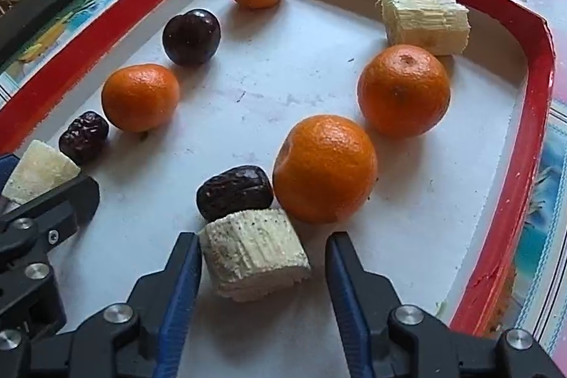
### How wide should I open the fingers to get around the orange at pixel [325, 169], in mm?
32 millimetres

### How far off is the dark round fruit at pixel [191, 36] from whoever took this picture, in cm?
16.8 centimetres

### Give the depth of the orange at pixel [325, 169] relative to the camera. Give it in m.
0.112 metres

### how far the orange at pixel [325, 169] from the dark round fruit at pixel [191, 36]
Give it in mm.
95 millimetres

